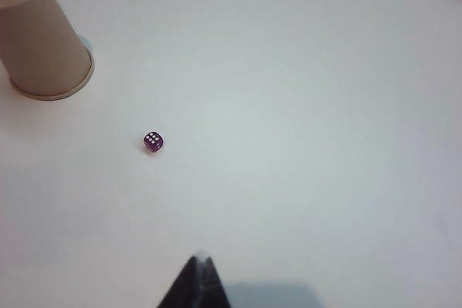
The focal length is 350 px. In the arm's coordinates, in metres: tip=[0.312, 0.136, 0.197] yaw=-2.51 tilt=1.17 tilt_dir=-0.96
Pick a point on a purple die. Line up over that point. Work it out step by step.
Purple die: pixel (153, 140)
Going straight down, the gripper lands: below the image
Gap right in the image: about -0.051 m
Gap up in the image: about 0.128 m
Image right, in the arm's axes = (cos(yaw), sin(yaw)) = (cos(-2.51), sin(-2.51)) = (-0.807, -0.590)
Image up, in the arm's axes = (-sin(yaw), cos(yaw)) = (0.590, -0.807)
Move = gap right * image right + gap up * image up = -0.051 * (-0.807, -0.590) + 0.128 * (0.590, -0.807) = (0.117, -0.073) m
New position = tip + move = (0.312, 0.136) + (0.117, -0.073) = (0.429, 0.063) m
Length of the move = sqrt(0.117^2 + (-0.073)^2) = 0.138 m
Lined up before moving (within 0.02 m)? 0.138 >= 0.02, so no
